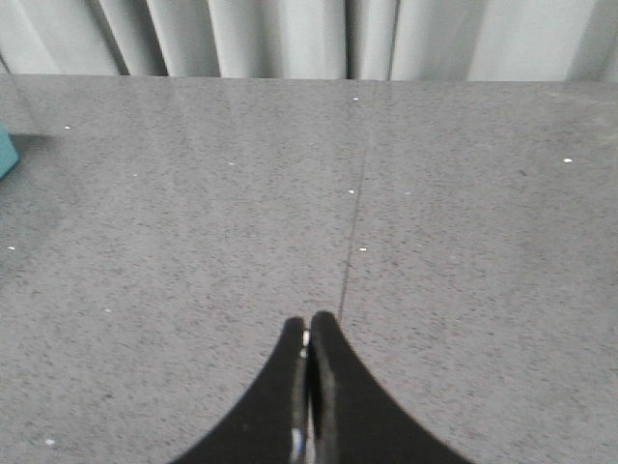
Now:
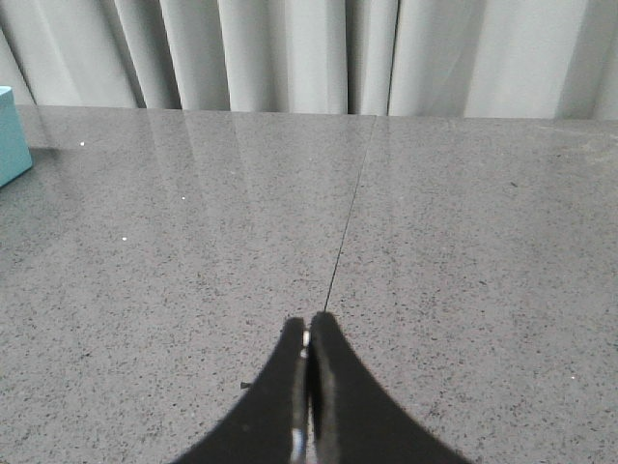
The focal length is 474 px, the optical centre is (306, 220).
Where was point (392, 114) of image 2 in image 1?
[394, 78]
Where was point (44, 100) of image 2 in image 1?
[18, 68]
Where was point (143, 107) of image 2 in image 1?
[126, 75]
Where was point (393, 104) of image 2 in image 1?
[395, 66]
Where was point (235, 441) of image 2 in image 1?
on the gripper
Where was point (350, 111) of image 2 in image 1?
[349, 75]
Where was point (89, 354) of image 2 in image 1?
[111, 395]
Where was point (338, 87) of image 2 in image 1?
[335, 51]
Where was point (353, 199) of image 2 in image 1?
[358, 196]
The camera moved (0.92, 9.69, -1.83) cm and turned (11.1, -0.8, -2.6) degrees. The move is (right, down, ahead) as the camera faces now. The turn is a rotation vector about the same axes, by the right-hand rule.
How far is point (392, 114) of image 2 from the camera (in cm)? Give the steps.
Match in image 1: (394, 78)
Lens distortion: small
Corrected for the turn = (394, 78) rotated by (-11.1, 0.8, 2.6) degrees = (402, 178)
Parallax in y = 178 - 114 = 64 px
Pixels from centre = 178 - 220 = -42 px
Depth = (focal length × move down - pixels from centre × move ahead) / parallax = (474 × 9.69 - (-42) × (-1.83)) / 64 = (4593.06 - 76.86) / 64 = 4516.2 / 64 = 70.6 cm
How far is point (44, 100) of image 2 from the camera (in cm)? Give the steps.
Match in image 1: (18, 68)
Lens distortion: small
Corrected for the turn = (18, 68) rotated by (-11.1, 0.8, 2.6) degrees = (44, 153)
Parallax in y = 153 - 100 = 53 px
Pixels from centre = 153 - 220 = -67 px
Depth = (focal length × move down - pixels from centre × move ahead) / parallax = (474 × 9.69 - (-67) × (-1.83)) / 53 = (4593.06 - 122.61) / 53 = 4470.45 / 53 = 84.3 cm
